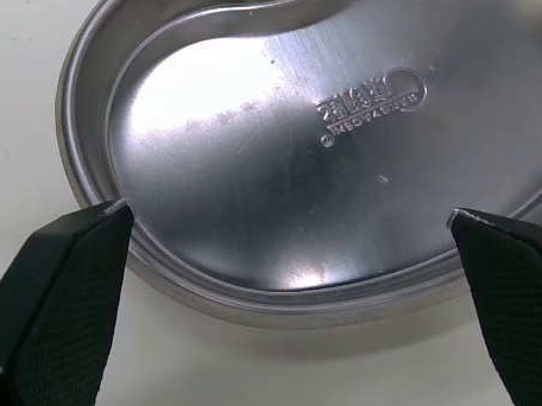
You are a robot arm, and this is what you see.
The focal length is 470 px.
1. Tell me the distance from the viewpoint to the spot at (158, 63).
0.146 metres
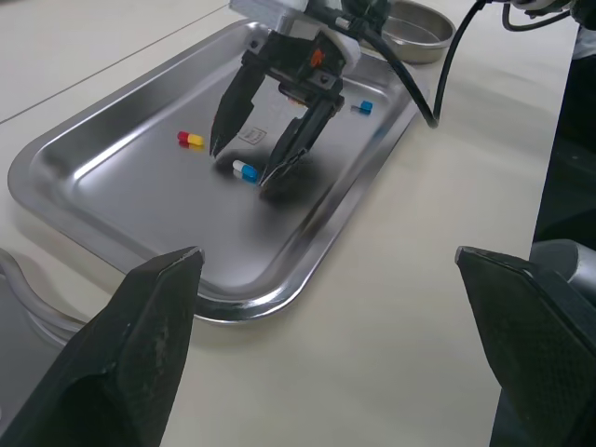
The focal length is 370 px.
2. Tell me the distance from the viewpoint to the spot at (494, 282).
0.084 metres
